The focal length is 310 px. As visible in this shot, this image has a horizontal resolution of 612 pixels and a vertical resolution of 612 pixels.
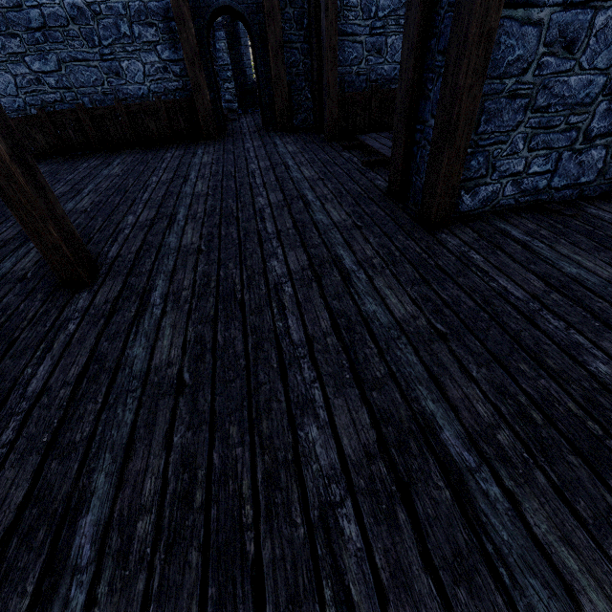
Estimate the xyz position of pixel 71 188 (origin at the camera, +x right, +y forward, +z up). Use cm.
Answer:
(-464, 605, 231)

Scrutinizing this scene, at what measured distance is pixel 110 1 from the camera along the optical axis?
688cm

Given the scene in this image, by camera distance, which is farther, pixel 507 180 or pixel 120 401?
pixel 507 180

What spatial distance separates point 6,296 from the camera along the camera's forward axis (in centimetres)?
325

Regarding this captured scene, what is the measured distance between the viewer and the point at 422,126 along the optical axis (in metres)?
3.77

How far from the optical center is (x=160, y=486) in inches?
66.7

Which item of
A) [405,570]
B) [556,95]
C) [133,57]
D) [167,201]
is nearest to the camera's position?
[405,570]

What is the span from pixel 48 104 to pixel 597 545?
1184 cm

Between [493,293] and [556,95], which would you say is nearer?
[493,293]

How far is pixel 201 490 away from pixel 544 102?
4718 mm

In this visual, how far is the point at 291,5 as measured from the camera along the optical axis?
24.4ft

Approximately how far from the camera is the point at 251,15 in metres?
7.68

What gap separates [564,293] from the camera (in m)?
2.69

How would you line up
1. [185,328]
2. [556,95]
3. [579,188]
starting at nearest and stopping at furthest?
1. [185,328]
2. [556,95]
3. [579,188]

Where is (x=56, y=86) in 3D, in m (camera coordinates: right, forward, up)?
(-6.17, 7.58, 5.43)

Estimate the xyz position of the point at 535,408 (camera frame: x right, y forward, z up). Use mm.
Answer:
(1408, 1881, -632)

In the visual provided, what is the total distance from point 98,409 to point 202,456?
89 cm

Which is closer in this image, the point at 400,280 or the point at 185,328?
the point at 185,328

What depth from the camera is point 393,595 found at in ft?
4.24

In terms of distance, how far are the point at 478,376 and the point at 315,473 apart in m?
1.28

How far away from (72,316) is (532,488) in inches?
147

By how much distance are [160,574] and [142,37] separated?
10.2 m

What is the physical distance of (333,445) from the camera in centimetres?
180
